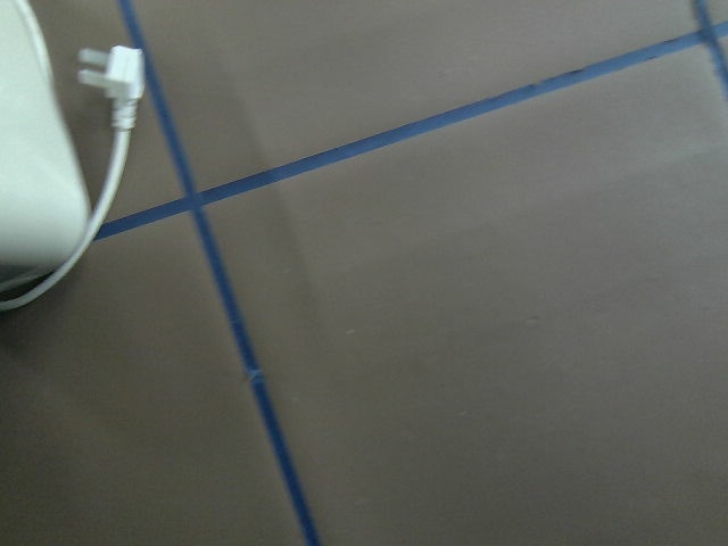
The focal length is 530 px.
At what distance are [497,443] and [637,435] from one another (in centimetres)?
9.2

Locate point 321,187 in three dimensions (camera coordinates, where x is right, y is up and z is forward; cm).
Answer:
(-2.9, 6.0, 35.8)

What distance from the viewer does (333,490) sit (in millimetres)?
350

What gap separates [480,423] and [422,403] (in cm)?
4.0

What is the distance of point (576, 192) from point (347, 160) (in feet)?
0.51

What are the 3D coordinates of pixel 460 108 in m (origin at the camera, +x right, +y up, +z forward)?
(0.065, 0.114, 0.359)

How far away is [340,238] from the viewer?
0.36m

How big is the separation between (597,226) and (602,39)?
129 millimetres

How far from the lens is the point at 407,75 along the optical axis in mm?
360

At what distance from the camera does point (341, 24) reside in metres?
0.36

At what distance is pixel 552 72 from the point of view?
0.36 m

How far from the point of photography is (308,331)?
0.35 metres

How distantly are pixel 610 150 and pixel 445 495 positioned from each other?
0.836 feet

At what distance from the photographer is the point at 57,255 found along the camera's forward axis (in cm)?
32.0

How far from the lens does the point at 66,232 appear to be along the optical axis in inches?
12.52

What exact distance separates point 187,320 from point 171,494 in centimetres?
11.6

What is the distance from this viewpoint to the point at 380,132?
0.36m

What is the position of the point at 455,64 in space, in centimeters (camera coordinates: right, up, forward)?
(6.2, 14.4, 36.0)
